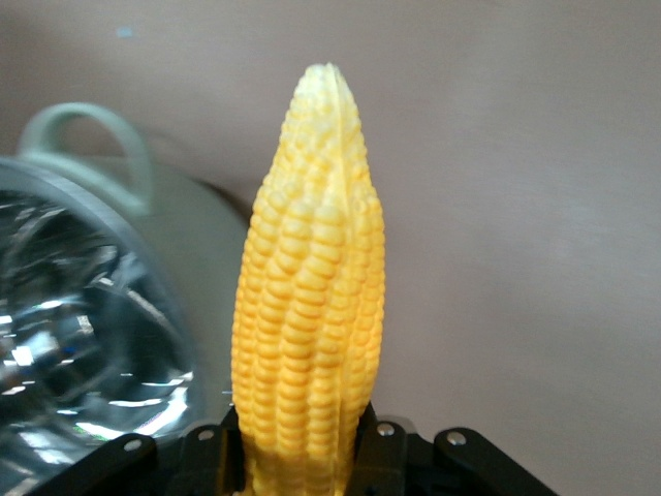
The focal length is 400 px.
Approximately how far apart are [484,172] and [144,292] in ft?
0.813

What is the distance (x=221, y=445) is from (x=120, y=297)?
20.5cm

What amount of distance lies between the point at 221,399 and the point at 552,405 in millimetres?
246

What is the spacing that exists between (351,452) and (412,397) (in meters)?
0.213

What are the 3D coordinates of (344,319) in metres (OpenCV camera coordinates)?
(0.003, 0.018, 0.103)

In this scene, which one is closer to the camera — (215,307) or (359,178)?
(359,178)

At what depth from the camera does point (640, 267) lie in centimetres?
27.3

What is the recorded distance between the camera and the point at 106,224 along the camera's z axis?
0.603ft

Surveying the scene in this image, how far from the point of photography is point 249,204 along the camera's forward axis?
1.025 ft

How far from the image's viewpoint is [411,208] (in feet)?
0.960

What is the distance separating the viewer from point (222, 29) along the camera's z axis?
295 millimetres

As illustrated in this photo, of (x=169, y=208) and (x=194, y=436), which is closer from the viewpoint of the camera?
(x=194, y=436)

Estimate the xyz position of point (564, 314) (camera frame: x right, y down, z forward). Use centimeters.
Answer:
(16.7, 4.7, 28.7)

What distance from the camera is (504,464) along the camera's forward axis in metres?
0.099

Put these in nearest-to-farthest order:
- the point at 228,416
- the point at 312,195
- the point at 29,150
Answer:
the point at 312,195 < the point at 228,416 < the point at 29,150

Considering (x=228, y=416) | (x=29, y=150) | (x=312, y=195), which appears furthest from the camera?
(x=29, y=150)

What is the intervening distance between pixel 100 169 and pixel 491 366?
288 mm

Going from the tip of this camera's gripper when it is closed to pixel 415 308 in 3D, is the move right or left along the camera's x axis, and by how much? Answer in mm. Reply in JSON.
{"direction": "right", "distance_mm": 74}

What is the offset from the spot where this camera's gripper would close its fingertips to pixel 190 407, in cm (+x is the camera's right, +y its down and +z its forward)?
(-7.1, 3.1, 6.5)

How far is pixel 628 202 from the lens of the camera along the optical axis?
268mm

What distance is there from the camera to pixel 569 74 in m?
0.262

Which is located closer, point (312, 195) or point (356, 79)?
point (312, 195)

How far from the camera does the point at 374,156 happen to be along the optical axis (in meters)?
0.291

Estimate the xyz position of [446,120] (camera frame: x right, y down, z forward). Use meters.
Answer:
(0.080, -0.091, 0.279)

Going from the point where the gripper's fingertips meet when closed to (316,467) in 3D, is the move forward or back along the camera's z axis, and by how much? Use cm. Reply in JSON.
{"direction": "back", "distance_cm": 5.1}

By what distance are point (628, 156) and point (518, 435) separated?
21.7 centimetres

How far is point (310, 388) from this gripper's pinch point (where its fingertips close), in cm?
6.1
